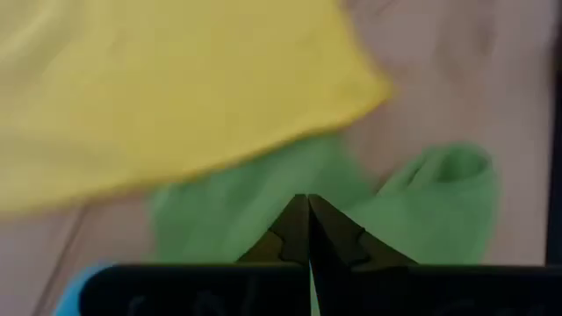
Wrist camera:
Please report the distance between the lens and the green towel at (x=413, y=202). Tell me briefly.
About 21.0 cm from the camera.
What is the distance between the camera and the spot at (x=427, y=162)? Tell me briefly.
22.4 cm, roughly.
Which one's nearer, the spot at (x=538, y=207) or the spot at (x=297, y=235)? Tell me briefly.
It's the spot at (x=297, y=235).
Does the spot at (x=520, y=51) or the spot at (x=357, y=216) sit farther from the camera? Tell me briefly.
The spot at (x=520, y=51) is the more distant one.
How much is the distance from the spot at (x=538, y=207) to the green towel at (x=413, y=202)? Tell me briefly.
Best guess: 11.2 cm.
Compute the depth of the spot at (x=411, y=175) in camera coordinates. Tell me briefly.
Its depth is about 21.9 cm.
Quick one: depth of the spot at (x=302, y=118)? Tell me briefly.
About 22.4 cm.
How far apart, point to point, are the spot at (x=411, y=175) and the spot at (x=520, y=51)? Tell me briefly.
It's about 16.8 cm.
